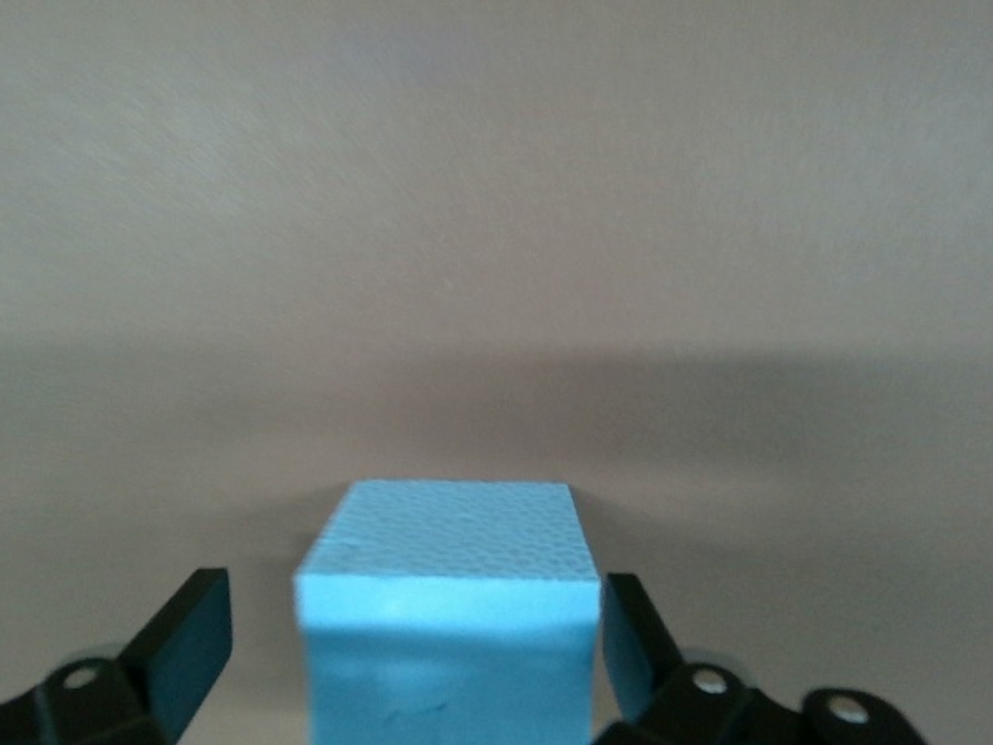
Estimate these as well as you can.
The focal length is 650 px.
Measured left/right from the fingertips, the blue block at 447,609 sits 0.7 cm right.
